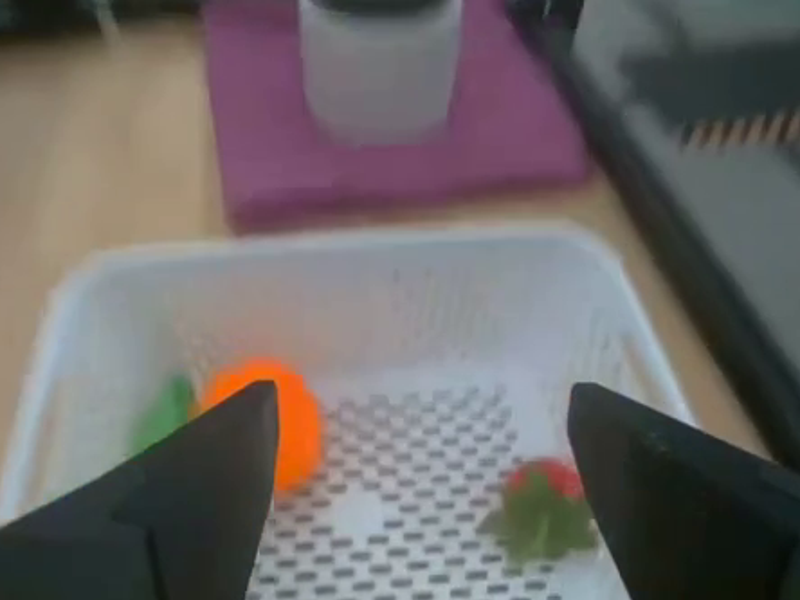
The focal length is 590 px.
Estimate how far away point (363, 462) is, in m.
0.254
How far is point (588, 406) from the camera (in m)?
0.097
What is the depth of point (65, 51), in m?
0.434
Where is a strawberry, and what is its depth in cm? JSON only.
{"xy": [541, 501], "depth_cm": 23.0}
